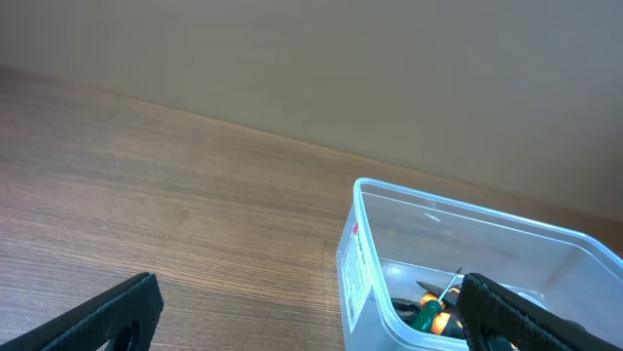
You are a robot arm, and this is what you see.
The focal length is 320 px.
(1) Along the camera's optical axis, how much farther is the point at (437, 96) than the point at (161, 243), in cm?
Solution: 28cm
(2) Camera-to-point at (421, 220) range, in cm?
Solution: 35cm
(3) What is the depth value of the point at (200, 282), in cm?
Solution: 28cm
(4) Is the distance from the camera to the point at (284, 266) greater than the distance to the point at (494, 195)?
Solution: No
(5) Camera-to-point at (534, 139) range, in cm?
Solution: 64cm
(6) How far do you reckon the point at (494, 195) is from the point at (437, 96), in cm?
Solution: 26cm
